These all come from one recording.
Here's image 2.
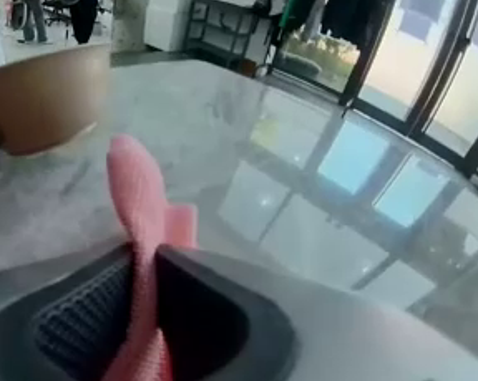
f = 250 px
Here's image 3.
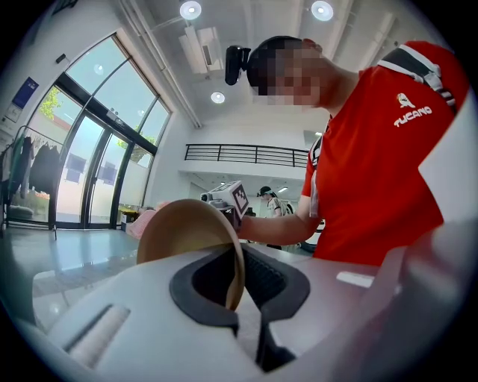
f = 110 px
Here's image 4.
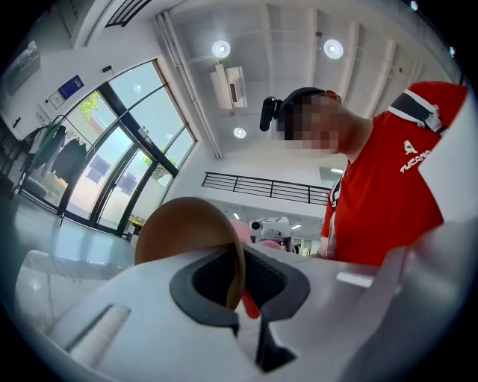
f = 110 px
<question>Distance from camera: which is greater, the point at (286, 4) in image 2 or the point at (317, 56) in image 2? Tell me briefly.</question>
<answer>That would be the point at (317, 56) in image 2.</answer>
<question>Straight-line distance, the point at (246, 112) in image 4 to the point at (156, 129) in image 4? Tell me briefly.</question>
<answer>Somewhere around 12.0 feet.</answer>
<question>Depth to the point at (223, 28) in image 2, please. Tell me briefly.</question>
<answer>It's roughly 8.3 feet from the lens.</answer>
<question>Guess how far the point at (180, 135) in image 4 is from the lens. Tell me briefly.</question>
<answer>I'd say 12.7 feet.</answer>
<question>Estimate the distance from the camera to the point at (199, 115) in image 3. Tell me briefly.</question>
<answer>Approximately 16.1 feet.</answer>
